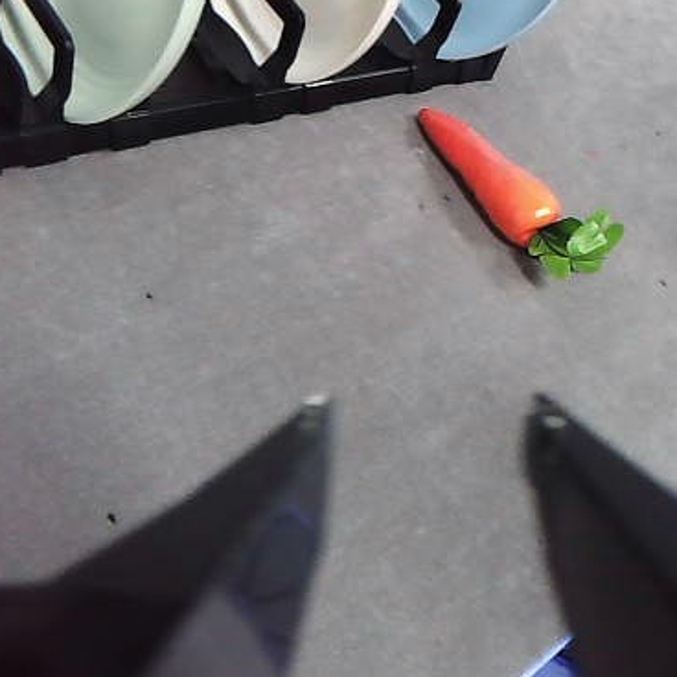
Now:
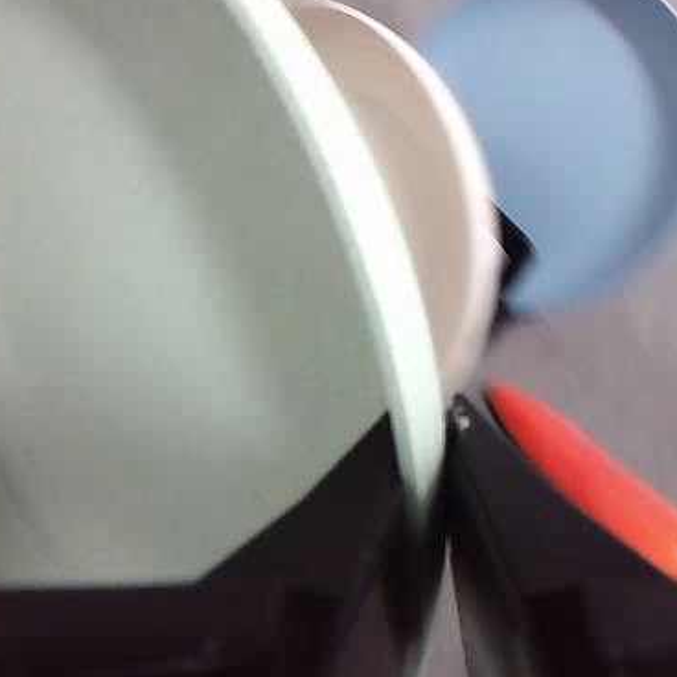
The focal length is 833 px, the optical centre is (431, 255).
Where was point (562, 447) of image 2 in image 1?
[464, 143]
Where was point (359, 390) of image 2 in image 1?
out of view
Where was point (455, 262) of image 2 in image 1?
out of view
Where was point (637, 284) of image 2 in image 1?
[546, 85]
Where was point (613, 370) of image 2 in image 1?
[516, 128]
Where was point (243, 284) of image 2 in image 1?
out of view
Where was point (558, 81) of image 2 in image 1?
out of view
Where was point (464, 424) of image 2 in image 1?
on the gripper
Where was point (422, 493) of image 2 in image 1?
on the gripper
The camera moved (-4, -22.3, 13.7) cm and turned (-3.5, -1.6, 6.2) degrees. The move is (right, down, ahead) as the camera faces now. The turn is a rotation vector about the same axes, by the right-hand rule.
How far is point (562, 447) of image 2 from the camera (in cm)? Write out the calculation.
Match in image 1: (464, 143)
Lens distortion: small
With the camera's turn undone = (464, 143) rotated by (3.5, 1.6, -6.2) degrees = (473, 86)
Parallax in y = 86 − 447 = -361 px
Pixels from centre = 86 − 255 = -169 px
Depth = (focal length × move down − pixels from centre × move ahead) ÷ parallax = (833 × (-22.3) − (-169) × 13.7) ÷ (-361) = (-18575.9 − (-2315.3)) ÷ (-361) = -16260.6 ÷ (-361) = 45.0 cm
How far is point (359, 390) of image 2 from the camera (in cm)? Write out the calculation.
Match in image 1: out of view, so can't triangulate
Depth ≈ 14.2 cm
